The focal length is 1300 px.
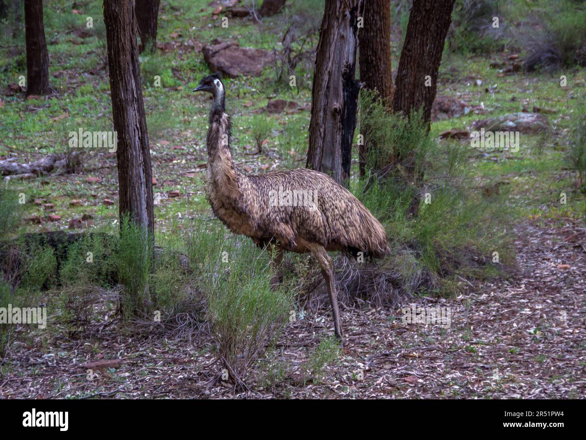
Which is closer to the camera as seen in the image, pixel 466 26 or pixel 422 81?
pixel 422 81

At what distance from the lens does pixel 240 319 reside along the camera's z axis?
944cm

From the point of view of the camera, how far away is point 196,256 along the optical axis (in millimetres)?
12274

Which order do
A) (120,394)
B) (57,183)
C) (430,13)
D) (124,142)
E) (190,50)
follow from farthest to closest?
1. (190,50)
2. (57,183)
3. (430,13)
4. (124,142)
5. (120,394)

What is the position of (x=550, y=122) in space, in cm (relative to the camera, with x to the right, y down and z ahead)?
(487, -184, 2464)

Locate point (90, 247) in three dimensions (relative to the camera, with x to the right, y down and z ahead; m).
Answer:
(-2.02, 0.27, 13.02)

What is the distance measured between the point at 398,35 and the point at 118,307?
24479 mm

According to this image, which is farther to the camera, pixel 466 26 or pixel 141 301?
pixel 466 26

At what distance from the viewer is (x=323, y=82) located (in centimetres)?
1404

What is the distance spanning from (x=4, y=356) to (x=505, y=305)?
16.6 feet

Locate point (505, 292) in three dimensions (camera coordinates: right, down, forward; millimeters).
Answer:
(2282, 771, 13937)

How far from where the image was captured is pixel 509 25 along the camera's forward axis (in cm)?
3628

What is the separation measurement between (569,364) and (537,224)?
7.59m

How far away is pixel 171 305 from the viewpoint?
12250mm

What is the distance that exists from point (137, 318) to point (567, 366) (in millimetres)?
4191

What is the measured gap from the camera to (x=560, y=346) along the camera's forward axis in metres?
11.1

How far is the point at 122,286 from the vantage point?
12305 millimetres

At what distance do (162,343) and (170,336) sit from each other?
249 millimetres

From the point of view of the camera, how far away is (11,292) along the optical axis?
12.0 metres

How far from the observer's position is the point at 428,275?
46.5ft

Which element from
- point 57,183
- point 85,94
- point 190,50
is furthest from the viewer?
point 190,50

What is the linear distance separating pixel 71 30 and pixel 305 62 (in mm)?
9914

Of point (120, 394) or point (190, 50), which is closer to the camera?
point (120, 394)
